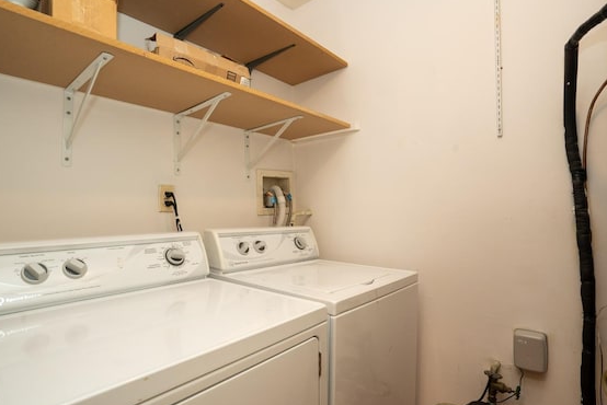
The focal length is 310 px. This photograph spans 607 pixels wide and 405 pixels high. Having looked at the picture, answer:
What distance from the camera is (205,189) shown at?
1.54m

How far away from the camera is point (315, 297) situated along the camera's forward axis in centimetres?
92

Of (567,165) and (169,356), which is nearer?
(169,356)

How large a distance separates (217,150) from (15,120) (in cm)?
77

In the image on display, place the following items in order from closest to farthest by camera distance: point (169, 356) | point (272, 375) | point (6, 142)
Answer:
1. point (169, 356)
2. point (272, 375)
3. point (6, 142)

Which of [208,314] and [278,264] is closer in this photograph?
[208,314]

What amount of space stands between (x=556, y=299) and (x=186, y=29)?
73.7 inches

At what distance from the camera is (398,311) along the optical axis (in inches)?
46.8

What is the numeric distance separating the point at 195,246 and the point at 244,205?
1.81 feet

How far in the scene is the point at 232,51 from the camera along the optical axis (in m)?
1.65

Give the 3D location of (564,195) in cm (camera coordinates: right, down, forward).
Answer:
(95, -2, 114)

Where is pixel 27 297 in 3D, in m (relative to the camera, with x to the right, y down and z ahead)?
(-0.72, 0.25, 0.80)

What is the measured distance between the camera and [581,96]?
1.13 metres

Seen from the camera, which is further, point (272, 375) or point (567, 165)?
point (567, 165)

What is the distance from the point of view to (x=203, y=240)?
136 centimetres

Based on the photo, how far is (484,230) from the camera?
1.30m

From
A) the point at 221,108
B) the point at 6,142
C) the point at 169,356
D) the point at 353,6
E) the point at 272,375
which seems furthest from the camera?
the point at 353,6

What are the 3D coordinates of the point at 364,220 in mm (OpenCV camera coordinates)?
(326, 99, 1666)

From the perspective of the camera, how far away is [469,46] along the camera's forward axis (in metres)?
1.36

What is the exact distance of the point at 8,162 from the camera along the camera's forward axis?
0.99 metres

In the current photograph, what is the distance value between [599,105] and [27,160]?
1950 mm

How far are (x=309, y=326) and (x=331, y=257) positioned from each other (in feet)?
3.30

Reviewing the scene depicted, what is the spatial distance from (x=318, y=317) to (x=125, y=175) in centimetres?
97
